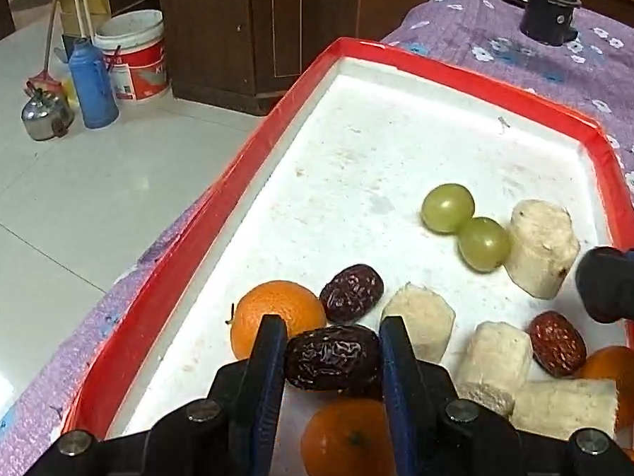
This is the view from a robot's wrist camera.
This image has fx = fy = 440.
If you pan a magnifier upward starting at the photo's bottom edge, which of the grape seen at (449, 204) or the orange seen at (300, 309) does it pass over first?
a. the orange b. the grape
Answer: a. the orange
If the image is split into two equal columns numbered 0 and 1 from the right, which holds the grape seen at (449, 204), column 1 or column 0?
a. column 1 b. column 0
Answer: b. column 0
